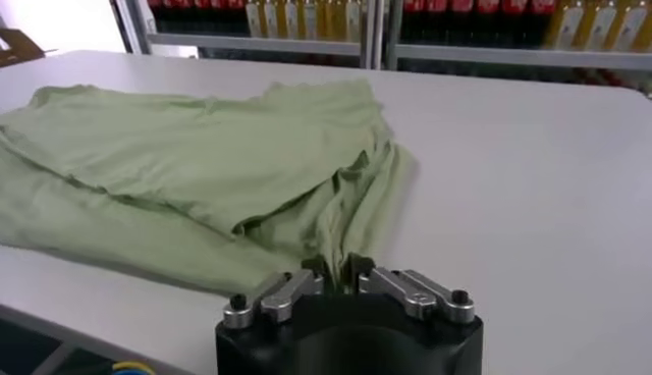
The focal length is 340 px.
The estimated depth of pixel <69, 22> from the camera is 223.2 cm.
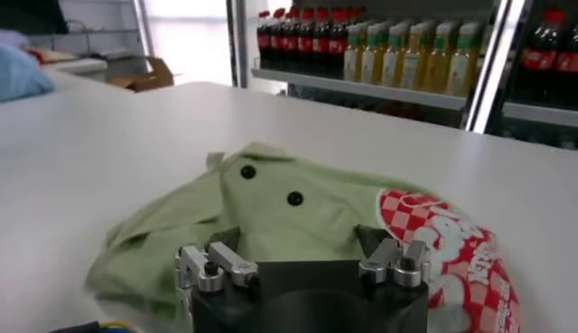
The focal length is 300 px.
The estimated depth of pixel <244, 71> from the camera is 225.3 cm.
